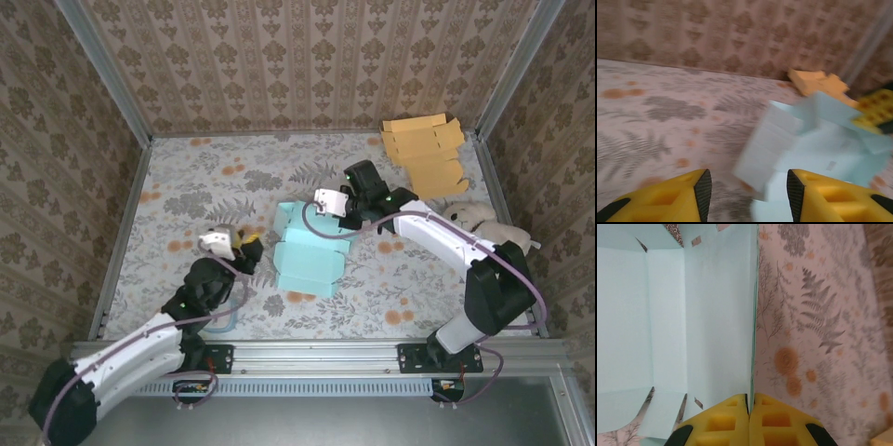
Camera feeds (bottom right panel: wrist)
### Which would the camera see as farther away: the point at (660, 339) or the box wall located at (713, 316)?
the point at (660, 339)

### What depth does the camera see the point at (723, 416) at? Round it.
0.07 metres

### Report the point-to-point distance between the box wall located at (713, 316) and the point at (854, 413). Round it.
0.34 metres

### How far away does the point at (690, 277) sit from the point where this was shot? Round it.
0.17 metres

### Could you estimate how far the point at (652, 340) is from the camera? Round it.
0.19 metres

